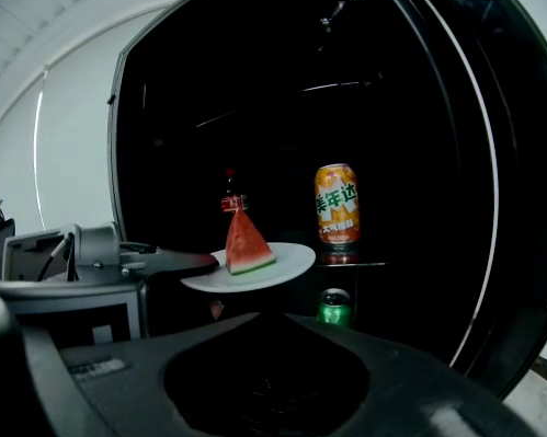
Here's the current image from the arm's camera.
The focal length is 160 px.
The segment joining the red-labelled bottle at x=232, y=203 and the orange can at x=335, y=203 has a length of 19.4 centimeters.
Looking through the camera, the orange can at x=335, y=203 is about 21.3 centimeters away.
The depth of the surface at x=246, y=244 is 16.6 centimeters.
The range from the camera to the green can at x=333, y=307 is 23.4 centimeters.
